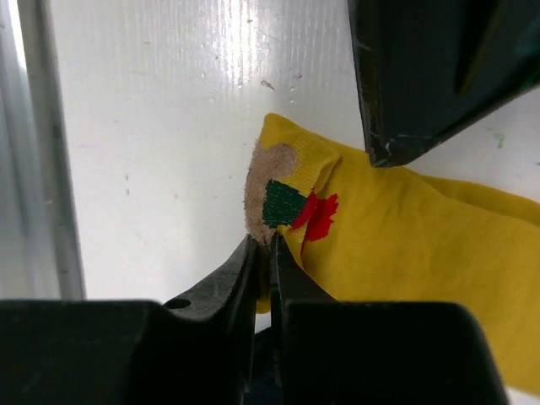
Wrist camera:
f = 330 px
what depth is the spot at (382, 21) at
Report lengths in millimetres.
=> Its depth is about 64 mm.
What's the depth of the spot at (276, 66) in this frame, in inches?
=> Roughly 6.0 in from the viewpoint.
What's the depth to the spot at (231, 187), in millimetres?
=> Roughly 169 mm from the viewpoint.
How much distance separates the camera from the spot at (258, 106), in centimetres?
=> It's 15.8 cm away.
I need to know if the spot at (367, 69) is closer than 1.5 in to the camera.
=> No.
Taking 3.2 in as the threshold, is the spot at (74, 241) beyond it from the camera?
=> Yes.
